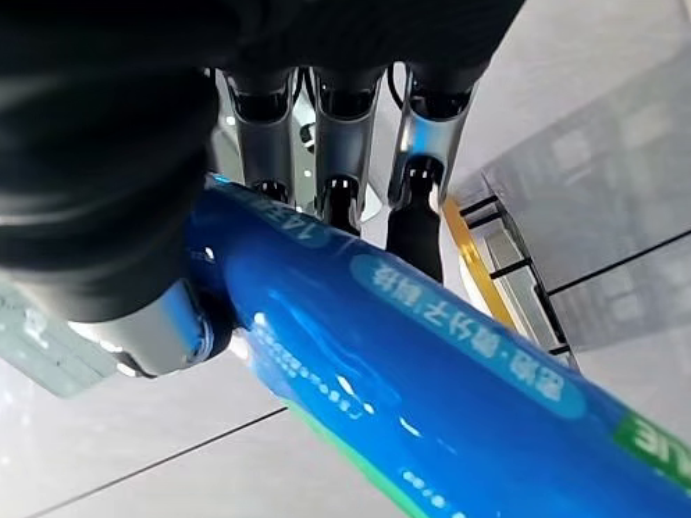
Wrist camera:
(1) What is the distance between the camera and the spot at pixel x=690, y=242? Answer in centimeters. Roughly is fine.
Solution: About 52 cm
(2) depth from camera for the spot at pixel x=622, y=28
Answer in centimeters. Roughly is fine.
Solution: About 42 cm
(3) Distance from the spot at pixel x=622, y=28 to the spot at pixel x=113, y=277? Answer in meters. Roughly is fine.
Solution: About 0.48 m
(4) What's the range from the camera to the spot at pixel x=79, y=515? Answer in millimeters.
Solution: About 859 mm
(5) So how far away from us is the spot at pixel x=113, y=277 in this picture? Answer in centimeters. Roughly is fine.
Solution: About 8 cm
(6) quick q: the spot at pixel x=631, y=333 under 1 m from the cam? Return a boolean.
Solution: True
